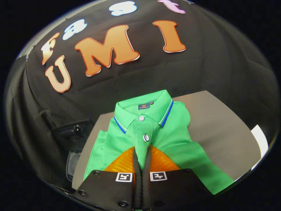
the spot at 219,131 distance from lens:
0.146 metres
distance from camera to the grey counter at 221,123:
0.161 metres
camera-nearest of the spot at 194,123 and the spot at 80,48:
the spot at 194,123
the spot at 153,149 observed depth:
0.124 metres
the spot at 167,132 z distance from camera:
0.163 metres
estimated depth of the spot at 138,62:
0.571 metres
